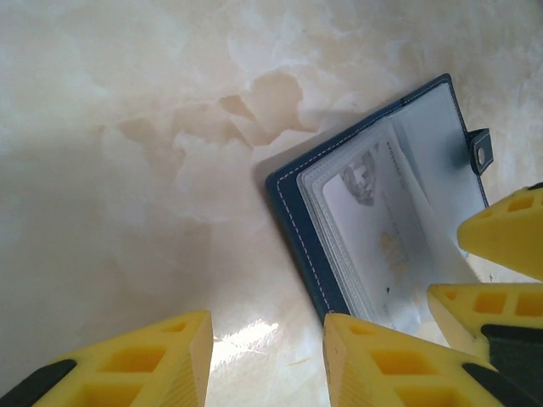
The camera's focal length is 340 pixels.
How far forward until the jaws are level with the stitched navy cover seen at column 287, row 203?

About 4.3 centimetres.

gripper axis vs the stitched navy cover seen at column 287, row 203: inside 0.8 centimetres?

No.

